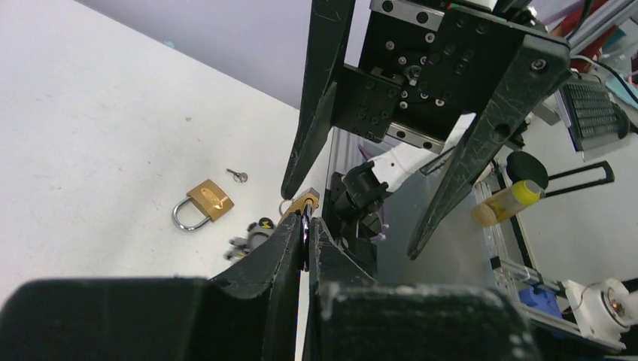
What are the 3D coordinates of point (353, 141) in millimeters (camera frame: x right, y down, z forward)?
(97, -115, 862)

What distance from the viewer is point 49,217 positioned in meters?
0.448

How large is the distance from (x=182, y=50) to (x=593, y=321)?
125.9 centimetres

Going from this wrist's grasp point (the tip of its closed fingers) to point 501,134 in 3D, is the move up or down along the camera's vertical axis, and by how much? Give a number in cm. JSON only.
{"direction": "up", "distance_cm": 4.2}

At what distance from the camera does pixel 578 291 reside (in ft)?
2.930

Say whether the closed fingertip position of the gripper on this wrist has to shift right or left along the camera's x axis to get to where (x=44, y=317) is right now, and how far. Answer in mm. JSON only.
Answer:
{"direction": "left", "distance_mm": 21}

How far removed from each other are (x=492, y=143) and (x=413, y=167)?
1.338 ft

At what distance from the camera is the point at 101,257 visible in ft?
1.487

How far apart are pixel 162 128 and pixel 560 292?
1.104 meters

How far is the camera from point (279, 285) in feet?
0.251

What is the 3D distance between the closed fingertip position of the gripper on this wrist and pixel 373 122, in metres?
0.105

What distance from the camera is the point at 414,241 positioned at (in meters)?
0.177

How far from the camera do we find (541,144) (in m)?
2.286

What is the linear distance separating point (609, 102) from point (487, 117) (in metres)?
0.885

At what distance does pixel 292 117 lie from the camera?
79.9 cm

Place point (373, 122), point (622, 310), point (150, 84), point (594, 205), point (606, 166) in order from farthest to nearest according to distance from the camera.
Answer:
point (594, 205)
point (606, 166)
point (622, 310)
point (150, 84)
point (373, 122)

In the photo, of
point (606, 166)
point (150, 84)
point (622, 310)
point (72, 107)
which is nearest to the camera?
point (72, 107)

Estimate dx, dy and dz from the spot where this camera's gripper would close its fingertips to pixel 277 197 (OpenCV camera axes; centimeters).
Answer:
(-7.3, 0.9, 50.2)

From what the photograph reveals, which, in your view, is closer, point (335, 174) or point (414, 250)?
point (414, 250)

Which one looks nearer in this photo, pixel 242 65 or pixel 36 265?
pixel 36 265

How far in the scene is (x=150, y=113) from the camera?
0.616 m

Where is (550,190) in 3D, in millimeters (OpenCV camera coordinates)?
(1328, 35, 1835)

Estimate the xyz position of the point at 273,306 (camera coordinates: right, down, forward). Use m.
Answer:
(-0.009, 0.025, 0.067)

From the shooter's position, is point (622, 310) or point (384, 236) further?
point (622, 310)

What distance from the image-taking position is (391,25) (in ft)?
0.615

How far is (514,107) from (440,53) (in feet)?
0.157

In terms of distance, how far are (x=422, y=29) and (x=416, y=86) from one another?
0.031 metres
